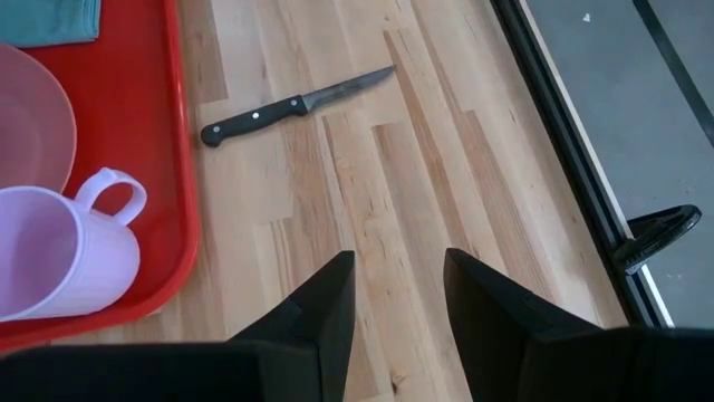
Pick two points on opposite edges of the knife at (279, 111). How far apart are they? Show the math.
True span ≈ 21.0 cm
Opposite edges: (201, 139), (393, 71)
Span in pixels = √((393 - 201)² + (139 - 71)²) = 204 px
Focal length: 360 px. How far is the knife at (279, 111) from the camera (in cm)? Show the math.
Depth = focal length × true span / span in pixels = 360 × 21.0 / 204 = 37.1 cm
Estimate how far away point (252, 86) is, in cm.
37.6
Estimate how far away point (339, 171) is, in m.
0.357
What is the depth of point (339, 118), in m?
0.373
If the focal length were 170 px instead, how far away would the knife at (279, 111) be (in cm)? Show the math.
Depth = focal length × true span / span in pixels = 170 × 21.0 / 204 = 17.5 cm
